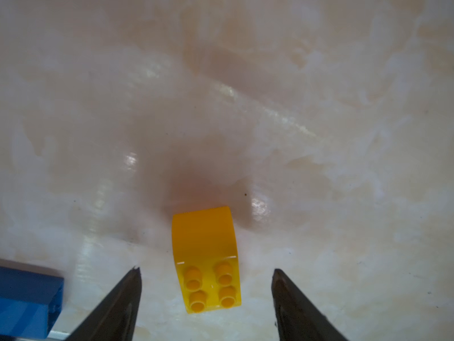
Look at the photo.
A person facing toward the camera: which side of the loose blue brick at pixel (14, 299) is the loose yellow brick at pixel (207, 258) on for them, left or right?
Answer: left
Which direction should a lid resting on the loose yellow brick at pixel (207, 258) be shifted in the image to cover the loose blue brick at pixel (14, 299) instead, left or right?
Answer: left
